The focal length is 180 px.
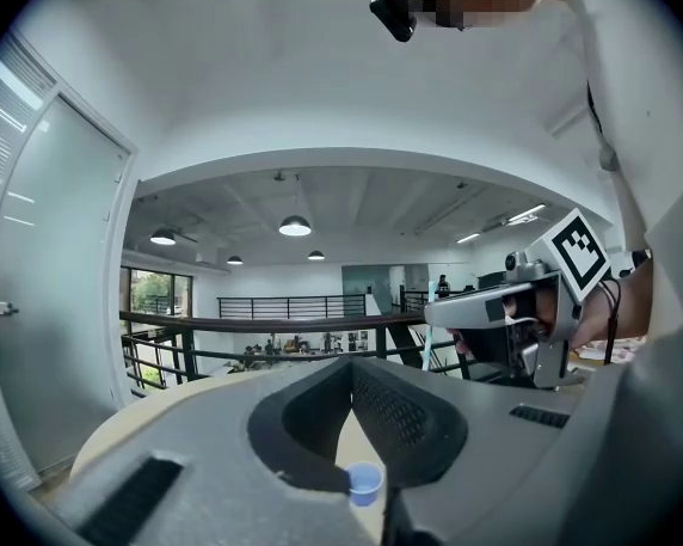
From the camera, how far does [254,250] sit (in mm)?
6537

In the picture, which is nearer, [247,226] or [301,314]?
[247,226]

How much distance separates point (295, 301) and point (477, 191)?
689.2cm

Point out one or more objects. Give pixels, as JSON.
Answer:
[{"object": "cup", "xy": [363, 483]}]

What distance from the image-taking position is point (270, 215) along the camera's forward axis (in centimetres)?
496.5

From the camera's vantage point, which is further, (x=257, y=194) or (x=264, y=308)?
(x=264, y=308)

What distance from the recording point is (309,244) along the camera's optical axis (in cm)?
671.5

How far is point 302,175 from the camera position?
139.23 inches

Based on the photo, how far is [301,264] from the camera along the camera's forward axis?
6772 mm

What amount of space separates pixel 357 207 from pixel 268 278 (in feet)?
13.830

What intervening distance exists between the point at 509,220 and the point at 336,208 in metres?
5.206

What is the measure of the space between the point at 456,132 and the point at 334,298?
628.0cm

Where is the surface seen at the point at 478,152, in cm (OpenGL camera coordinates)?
(120.6, 108.1, -117.9)

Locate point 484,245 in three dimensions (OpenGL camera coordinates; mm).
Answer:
(6184, 1191, -6521)

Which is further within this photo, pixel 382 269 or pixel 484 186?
pixel 382 269

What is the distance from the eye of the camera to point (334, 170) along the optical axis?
11.349ft

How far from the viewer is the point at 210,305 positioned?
6112 mm

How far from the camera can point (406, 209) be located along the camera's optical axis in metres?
5.111
